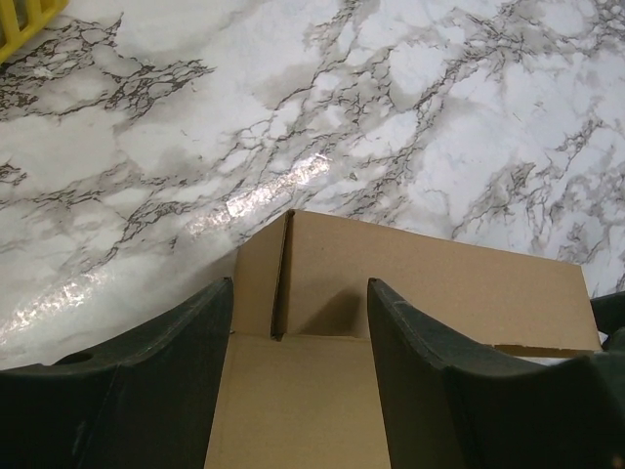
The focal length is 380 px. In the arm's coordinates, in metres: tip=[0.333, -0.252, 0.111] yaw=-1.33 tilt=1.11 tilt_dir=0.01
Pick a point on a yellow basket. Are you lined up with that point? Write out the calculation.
Yellow basket: pixel (22, 17)
Where the gripper would land if lowered straight down: (298, 287)
Offset right in the image ≈ -0.115 m
Offset up in the image ≈ 0.126 m
Image right, in the arm's axes = (cos(yaw), sin(yaw)) = (cos(-1.33), sin(-1.33)) = (0.238, -0.971)
Image up, in the arm's axes = (-sin(yaw), cos(yaw)) = (0.971, 0.238)
Move = offset right * image right + offset up * image up = -0.115 * (0.238, -0.971) + 0.126 * (0.971, 0.238) = (0.095, 0.142) m
Target = tip + move = (0.333, -0.252) + (0.095, 0.142) = (0.428, -0.110) m
Distance to move = sqrt(0.095^2 + 0.142^2) = 0.171 m
Lined up (within 0.02 m)? 0.171 >= 0.02, so no
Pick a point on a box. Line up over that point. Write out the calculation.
Box: pixel (298, 403)
Where the gripper would land if lowered straight down: (298, 287)
Offset right in the image ≈ 0.039 m
Offset up in the image ≈ -0.065 m
Image right, in the arm's axes = (cos(yaw), sin(yaw)) = (cos(-1.33), sin(-1.33)) = (0.238, -0.971)
Image up, in the arm's axes = (-sin(yaw), cos(yaw)) = (0.971, 0.238)
Move = offset right * image right + offset up * image up = 0.039 * (0.238, -0.971) + (-0.065) * (0.971, 0.238) = (-0.054, -0.053) m
Target = tip + move = (0.333, -0.252) + (-0.054, -0.053) = (0.279, -0.305) m
Distance to move = sqrt((-0.054)^2 + (-0.053)^2) = 0.076 m
Lined up to begin with (within 0.02 m)? 0.076 >= 0.02, so no
